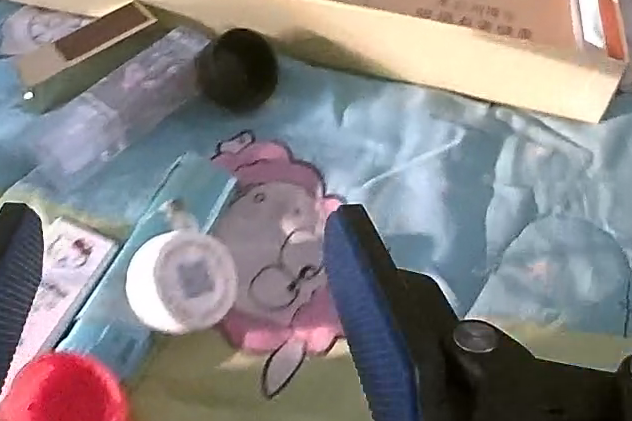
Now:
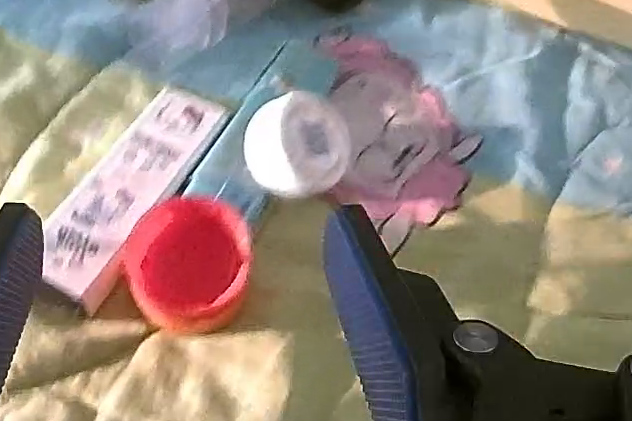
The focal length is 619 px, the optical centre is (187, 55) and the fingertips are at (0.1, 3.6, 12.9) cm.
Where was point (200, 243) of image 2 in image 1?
[76, 393]
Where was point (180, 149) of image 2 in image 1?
[68, 287]
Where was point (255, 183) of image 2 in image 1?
[139, 322]
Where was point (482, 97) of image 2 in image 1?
[392, 201]
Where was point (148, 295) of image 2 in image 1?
out of view
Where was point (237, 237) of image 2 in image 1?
[110, 389]
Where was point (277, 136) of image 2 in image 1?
[152, 280]
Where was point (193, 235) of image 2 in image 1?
[70, 385]
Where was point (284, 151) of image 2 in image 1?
[160, 296]
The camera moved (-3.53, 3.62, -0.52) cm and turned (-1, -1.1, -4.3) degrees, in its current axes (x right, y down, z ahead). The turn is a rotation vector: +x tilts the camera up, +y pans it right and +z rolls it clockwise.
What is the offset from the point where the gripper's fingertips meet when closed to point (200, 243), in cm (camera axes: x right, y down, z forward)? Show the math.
In image 1: (76, 393)
Lens distortion: too large to triangulate
Estimated depth ≈ 14.7 cm
Right of the camera = (x − centre x) × depth ÷ focal length = (200 − 187) × 14.7 ÷ 619 = 0.3 cm
Down from the camera = (y − centre y) × depth ÷ focal length = (243 − 55) × 14.7 ÷ 619 = 4.5 cm
From the fingertips = (right, down, depth) − fingertips = (0.3, 4.5, 14.7) − (0.1, 3.6, 12.9) = (0.2, 0.9, 1.8) cm
Between the fingers? maybe
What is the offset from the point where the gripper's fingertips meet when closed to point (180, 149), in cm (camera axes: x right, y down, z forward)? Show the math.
In image 1: (68, 287)
Lens distortion: too large to triangulate
Estimated depth ≈ 18.1 cm
Right of the camera = (x − centre x) × depth ÷ focal length = (180 − 187) × 18.1 ÷ 619 = -0.2 cm
Down from the camera = (y − centre y) × depth ÷ focal length = (149 − 55) × 18.1 ÷ 619 = 2.7 cm
From the fingertips = (right, down, depth) − fingertips = (-0.2, 2.7, 18.1) − (0.1, 3.6, 12.9) = (-0.3, -0.9, 5.2) cm
Between the fingers? no
